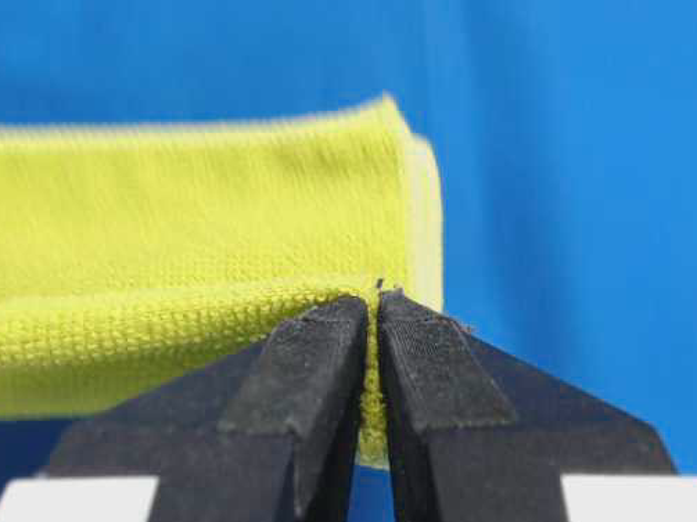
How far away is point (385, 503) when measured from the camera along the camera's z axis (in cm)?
17.5

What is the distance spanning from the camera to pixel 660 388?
0.185 m

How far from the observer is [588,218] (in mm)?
199

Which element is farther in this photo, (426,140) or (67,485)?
(426,140)

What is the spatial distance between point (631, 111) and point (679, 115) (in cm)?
1.2

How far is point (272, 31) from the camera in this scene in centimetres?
21.4

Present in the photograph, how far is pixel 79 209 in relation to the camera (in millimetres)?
189

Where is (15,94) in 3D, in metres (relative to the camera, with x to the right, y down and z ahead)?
(-0.078, -0.039, 0.208)

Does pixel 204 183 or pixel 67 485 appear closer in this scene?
pixel 67 485

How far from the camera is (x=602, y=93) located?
21.0 centimetres

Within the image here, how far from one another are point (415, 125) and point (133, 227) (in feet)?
0.224

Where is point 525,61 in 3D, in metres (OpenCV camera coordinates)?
(0.043, -0.048, 0.212)

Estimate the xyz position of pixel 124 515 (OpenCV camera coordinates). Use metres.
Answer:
(-0.017, 0.019, 0.067)

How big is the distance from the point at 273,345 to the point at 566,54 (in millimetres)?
133

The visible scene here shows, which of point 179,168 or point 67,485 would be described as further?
point 179,168

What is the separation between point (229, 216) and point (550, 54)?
0.088 m

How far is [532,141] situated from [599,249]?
0.098ft

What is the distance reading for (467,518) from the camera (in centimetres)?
6.6

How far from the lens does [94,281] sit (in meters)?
0.186

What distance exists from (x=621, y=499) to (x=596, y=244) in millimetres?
135

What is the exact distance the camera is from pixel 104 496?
0.227 feet
